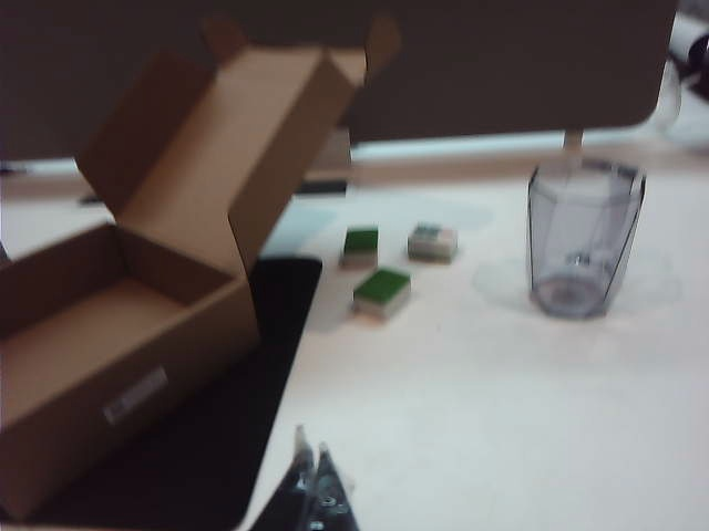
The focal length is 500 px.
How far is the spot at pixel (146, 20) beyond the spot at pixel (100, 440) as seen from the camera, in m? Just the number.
0.366
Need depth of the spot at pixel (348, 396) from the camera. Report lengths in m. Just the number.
0.349
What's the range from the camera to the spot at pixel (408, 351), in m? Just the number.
0.384
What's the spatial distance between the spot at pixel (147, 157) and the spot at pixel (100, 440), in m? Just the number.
0.282
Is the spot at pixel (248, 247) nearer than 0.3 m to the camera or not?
no
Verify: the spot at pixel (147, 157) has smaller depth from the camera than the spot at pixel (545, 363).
no
